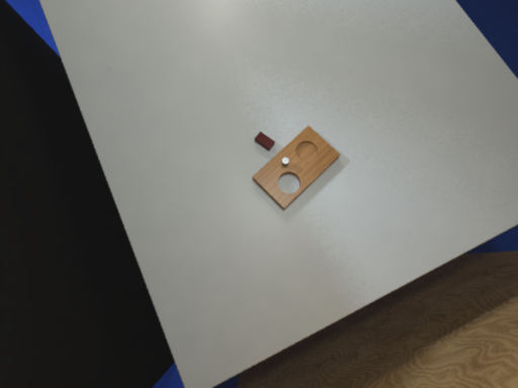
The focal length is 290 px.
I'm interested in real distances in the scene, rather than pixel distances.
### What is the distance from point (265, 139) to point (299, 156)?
78 mm

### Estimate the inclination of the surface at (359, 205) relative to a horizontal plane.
0°

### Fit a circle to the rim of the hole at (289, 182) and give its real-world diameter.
45 mm

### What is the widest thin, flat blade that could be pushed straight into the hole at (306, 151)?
45 mm

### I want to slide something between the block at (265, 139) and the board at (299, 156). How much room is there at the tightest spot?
19 mm

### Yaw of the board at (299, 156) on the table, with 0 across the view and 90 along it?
44°

